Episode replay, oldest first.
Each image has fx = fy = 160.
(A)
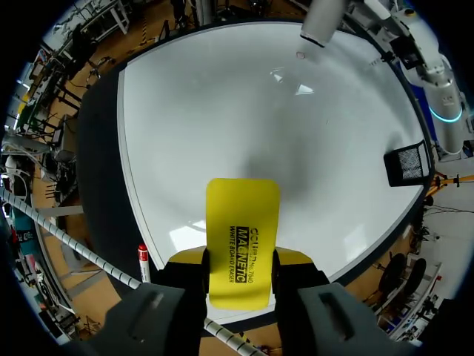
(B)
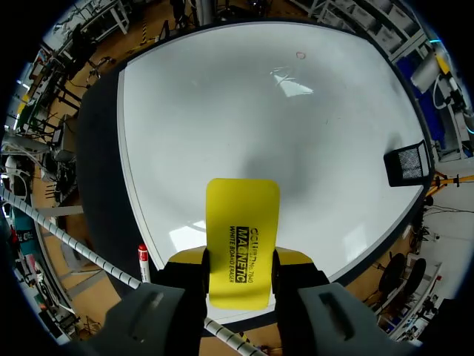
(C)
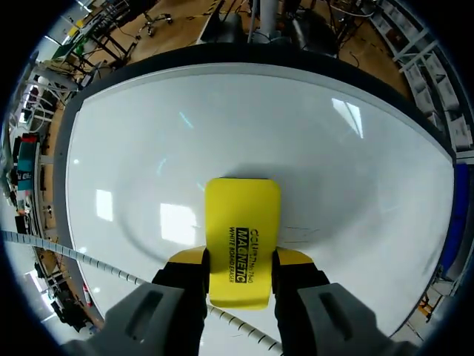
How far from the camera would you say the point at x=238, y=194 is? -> The camera is 91 mm from the point at x=238, y=194.
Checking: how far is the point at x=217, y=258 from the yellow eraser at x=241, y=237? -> Somewhere around 22 mm.
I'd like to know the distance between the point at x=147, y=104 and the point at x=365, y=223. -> I'd say 262 mm.
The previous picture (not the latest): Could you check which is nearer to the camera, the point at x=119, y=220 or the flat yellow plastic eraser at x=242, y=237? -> The flat yellow plastic eraser at x=242, y=237, I think.
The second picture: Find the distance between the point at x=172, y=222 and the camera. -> 203 mm, roughly.
